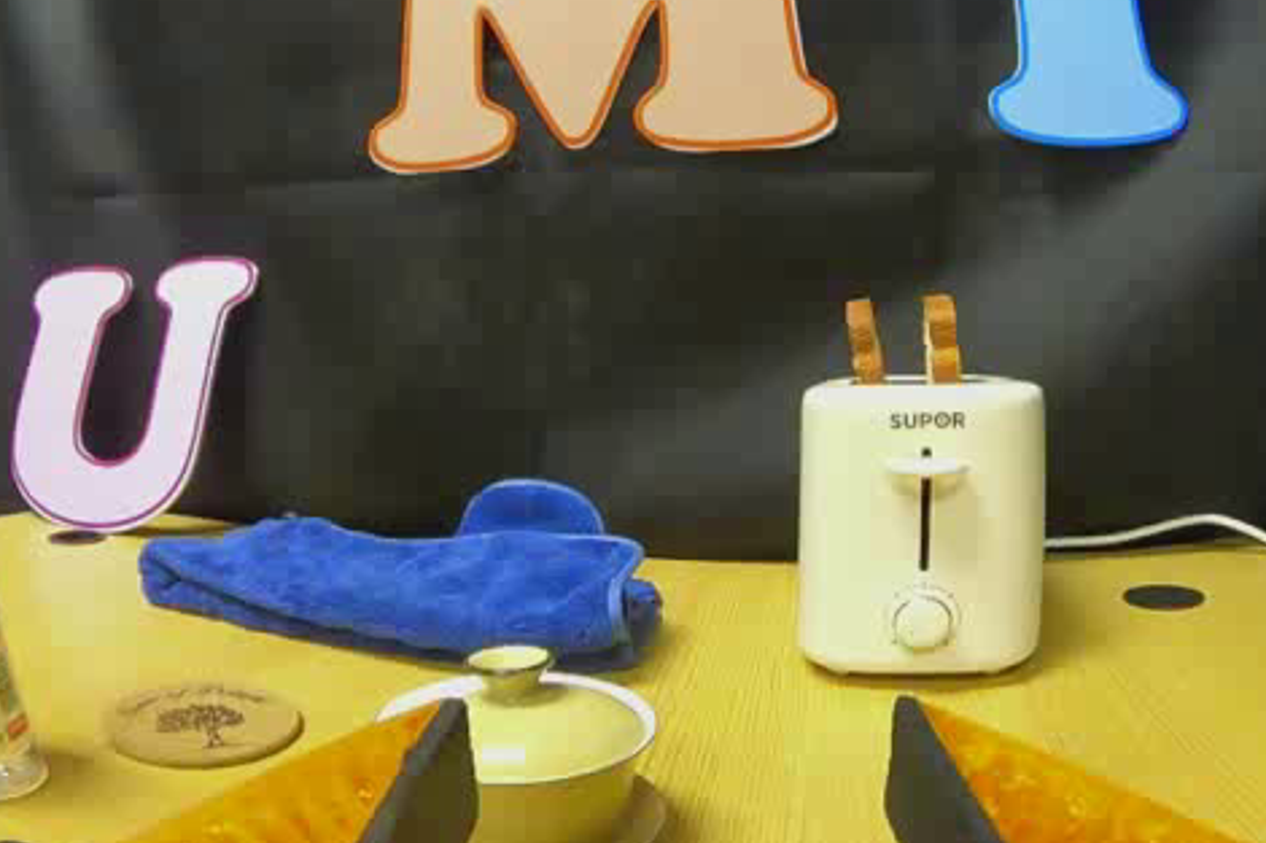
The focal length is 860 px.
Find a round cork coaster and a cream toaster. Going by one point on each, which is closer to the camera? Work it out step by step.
Round cork coaster: pixel (206, 723), depth ~ 31.4 cm
Cream toaster: pixel (919, 526), depth ~ 40.6 cm
Depths: 31.4 < 40.6
Closer: round cork coaster
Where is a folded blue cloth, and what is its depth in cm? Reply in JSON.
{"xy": [402, 580], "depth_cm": 49.0}
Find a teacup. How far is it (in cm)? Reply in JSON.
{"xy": [545, 755], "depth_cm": 22.1}
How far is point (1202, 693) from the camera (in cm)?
34.1
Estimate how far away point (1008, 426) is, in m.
0.397
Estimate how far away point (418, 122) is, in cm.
68.0
